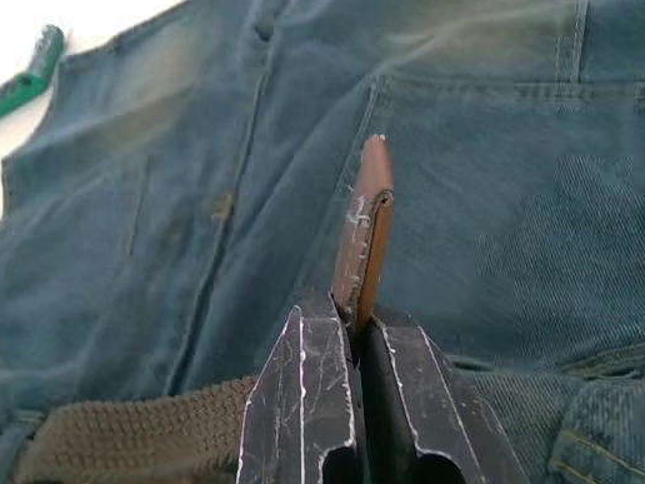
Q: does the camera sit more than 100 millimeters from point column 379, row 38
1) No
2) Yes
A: 2
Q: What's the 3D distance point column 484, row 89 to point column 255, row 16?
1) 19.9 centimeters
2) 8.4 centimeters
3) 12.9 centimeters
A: 1
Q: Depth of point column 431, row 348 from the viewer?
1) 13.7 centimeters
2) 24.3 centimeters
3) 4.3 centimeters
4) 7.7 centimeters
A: 4
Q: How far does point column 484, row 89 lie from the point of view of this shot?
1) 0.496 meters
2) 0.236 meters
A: 2
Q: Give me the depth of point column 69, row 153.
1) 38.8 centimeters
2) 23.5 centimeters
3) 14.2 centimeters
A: 1
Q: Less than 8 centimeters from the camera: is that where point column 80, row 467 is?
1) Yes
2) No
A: 2
